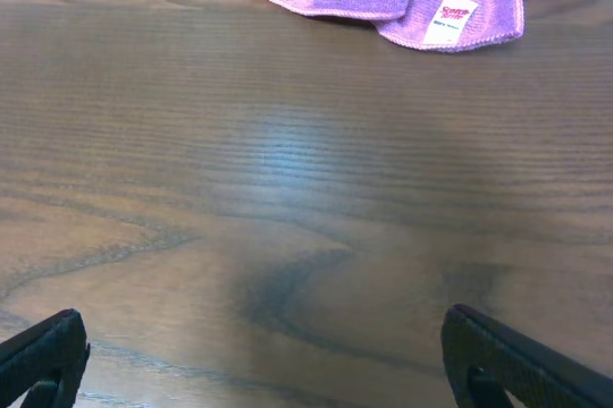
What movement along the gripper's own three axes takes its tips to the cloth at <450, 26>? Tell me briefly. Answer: Travel 5.0 inches right, 3.0 inches up and 7.8 inches forward.
